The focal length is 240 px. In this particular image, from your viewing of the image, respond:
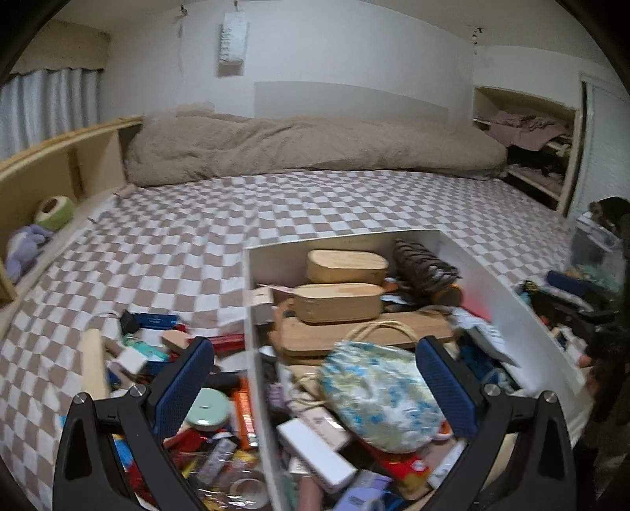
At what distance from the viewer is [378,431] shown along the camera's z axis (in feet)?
0.41

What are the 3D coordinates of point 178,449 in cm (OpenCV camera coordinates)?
(-12.0, 16.1, 14.8)

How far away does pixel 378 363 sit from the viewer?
0.17 metres

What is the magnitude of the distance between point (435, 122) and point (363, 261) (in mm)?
1439

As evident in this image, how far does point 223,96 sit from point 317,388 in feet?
4.11

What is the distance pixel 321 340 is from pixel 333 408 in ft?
0.20

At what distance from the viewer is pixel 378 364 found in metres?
0.17

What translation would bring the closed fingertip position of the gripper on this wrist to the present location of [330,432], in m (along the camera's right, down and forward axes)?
(0.013, 0.083, 0.016)

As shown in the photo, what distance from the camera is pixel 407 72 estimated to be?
0.94m

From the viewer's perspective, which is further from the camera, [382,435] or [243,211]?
[243,211]

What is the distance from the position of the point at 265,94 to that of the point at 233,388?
47.83 inches

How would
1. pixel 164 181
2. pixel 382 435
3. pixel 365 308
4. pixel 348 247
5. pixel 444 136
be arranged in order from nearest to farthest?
pixel 382 435
pixel 365 308
pixel 348 247
pixel 164 181
pixel 444 136

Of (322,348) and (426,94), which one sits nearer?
(322,348)

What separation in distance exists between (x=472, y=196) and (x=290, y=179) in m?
0.72

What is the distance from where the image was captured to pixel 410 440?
118 mm

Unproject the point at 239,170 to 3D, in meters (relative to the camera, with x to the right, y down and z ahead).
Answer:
(-0.276, -0.375, 0.832)

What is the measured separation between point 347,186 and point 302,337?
2.155 feet

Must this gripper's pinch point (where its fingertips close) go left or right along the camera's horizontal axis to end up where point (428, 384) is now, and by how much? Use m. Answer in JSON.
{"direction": "right", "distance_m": 0.053}

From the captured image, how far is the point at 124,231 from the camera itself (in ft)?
1.57

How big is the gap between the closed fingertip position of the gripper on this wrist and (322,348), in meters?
0.07

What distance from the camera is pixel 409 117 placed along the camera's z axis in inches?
43.77

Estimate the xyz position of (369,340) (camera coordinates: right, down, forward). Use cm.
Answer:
(5.0, 6.3, 20.5)

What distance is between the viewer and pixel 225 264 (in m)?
0.42

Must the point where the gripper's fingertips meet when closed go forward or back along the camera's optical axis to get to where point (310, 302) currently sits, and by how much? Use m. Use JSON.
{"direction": "forward", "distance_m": 0.084}

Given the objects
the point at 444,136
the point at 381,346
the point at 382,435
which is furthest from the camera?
the point at 444,136

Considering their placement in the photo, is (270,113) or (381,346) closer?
(381,346)

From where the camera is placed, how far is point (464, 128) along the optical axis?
106.0 cm
